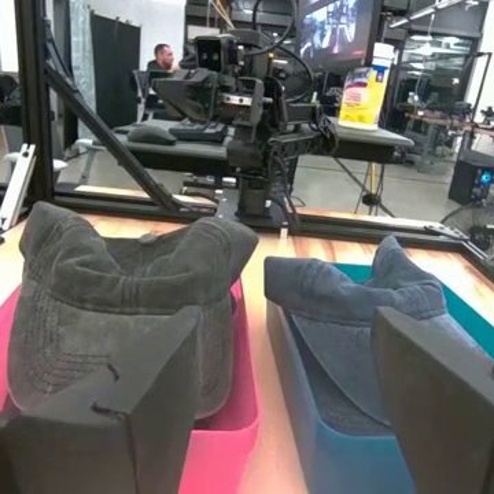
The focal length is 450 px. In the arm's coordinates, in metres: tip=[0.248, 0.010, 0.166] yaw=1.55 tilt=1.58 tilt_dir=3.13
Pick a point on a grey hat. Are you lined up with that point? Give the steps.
Grey hat: pixel (129, 309)
Going straight down, the gripper lands: below the image
Offset right in the image ≈ -0.076 m
Offset up in the image ≈ 0.143 m
Image right, in the arm's axes = (cos(yaw), sin(yaw)) = (cos(1.55), sin(1.55)) = (0.021, 1.000)
Image up, in the arm's axes = (-sin(yaw), cos(yaw)) = (-1.000, 0.021)
Move = offset right × image right + offset up × image up = -0.076 × (0.021, 1.000) + 0.143 × (-1.000, 0.021) = (-0.145, -0.073) m
Goal = tip + move = (0.248, 0.010) + (-0.145, -0.073) = (0.103, -0.063) m
Length of the move = √((-0.145)² + (-0.073)²) = 0.162 m
Lined up (within 0.02 m)? 0.162 ≥ 0.02, so no
